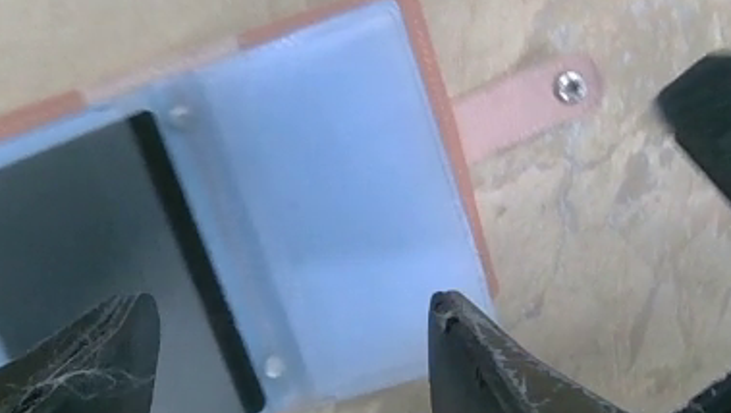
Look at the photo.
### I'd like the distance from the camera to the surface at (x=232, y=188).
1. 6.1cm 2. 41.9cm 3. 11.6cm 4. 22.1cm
4

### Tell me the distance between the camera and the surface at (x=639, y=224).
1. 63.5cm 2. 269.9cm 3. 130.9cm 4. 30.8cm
4

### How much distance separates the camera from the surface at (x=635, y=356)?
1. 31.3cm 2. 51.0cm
1

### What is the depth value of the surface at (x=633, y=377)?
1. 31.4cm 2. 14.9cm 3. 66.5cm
1

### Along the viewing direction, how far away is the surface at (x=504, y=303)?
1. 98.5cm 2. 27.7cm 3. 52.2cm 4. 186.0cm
2

